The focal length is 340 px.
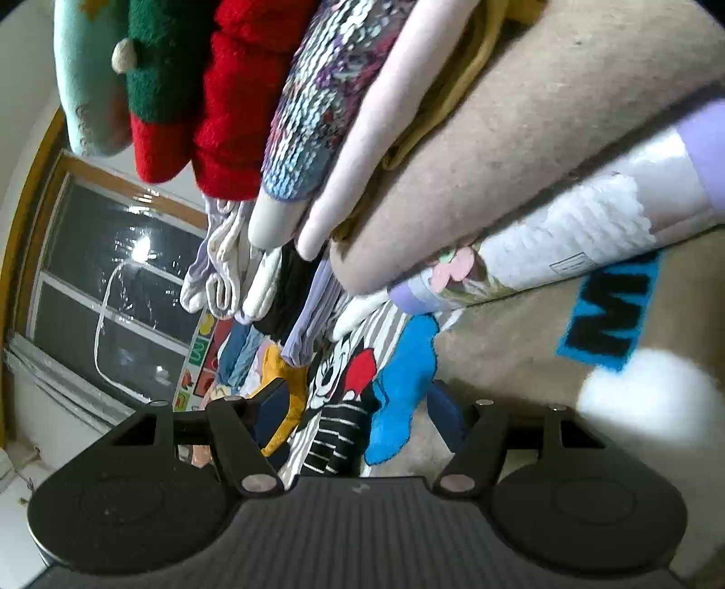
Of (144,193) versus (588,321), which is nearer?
(588,321)

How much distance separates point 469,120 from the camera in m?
0.080

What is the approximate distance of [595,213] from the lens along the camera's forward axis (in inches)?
3.04

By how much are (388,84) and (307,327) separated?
0.332 m

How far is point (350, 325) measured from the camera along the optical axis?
1.224ft

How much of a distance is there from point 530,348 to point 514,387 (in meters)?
0.016

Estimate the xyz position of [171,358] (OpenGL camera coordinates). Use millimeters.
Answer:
(-1082, -302, -1726)

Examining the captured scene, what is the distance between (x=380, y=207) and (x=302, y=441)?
0.332m

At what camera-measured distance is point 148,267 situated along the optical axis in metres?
1.625

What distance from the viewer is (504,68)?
0.063 m

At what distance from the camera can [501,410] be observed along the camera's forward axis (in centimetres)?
9.0

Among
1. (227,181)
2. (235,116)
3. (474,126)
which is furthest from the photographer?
(227,181)

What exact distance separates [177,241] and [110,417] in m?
1.145

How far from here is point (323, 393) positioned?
38.1 cm

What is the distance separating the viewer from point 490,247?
123 millimetres

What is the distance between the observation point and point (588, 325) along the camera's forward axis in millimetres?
96

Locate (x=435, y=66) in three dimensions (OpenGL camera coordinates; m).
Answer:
(0.020, 0.063, -0.072)

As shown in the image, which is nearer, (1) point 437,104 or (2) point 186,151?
(1) point 437,104

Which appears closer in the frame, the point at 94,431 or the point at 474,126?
the point at 474,126

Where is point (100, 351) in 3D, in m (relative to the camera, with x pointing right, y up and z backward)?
(-1.578, -0.275, -1.615)

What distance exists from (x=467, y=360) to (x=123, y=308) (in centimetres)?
204.4

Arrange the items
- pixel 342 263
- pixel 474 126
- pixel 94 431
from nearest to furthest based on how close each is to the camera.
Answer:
pixel 474 126 → pixel 342 263 → pixel 94 431

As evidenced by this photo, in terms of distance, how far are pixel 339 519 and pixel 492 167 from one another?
9.2 cm
